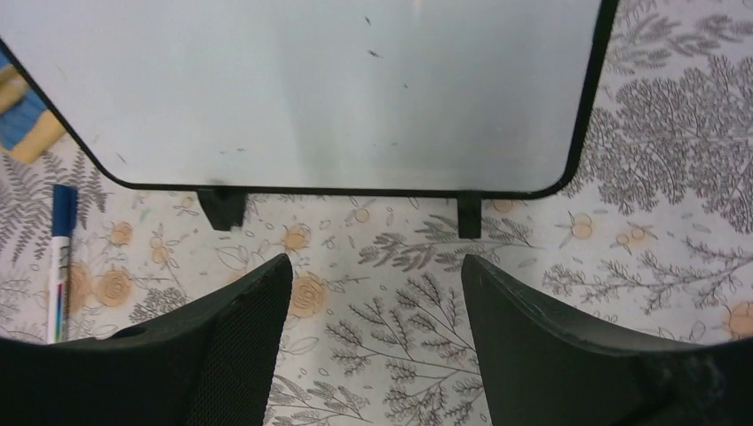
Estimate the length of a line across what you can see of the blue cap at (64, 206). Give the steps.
True size ≈ 3.9 cm
Edges: (63, 235), (65, 186)
Size in pixels = √((65 - 63)² + (235 - 186)²) = 49 px
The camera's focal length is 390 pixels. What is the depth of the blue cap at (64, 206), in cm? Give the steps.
Distance = focal length · true size / size in pixels = 390 · 3.9 / 49 = 31.0 cm
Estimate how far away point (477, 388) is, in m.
0.220
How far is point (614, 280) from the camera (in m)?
0.217
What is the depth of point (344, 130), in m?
0.196
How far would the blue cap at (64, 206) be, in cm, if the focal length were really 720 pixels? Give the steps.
Distance = focal length · true size / size in pixels = 720 · 3.9 / 49 = 57.3 cm
